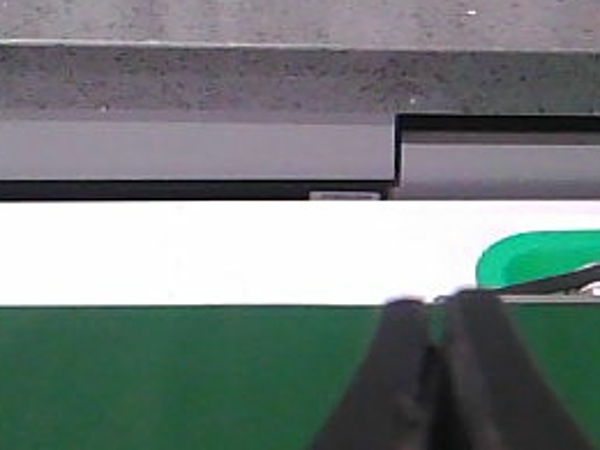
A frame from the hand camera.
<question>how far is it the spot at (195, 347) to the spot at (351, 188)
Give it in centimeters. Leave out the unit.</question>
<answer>23.6</answer>
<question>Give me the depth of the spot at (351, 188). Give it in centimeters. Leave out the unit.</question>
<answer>63.6</answer>
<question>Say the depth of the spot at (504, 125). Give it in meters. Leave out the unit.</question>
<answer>0.613</answer>
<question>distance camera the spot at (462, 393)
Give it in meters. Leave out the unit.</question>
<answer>0.092</answer>
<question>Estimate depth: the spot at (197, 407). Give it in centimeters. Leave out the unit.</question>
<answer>39.2</answer>
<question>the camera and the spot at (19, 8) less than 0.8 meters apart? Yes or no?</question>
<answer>Yes</answer>
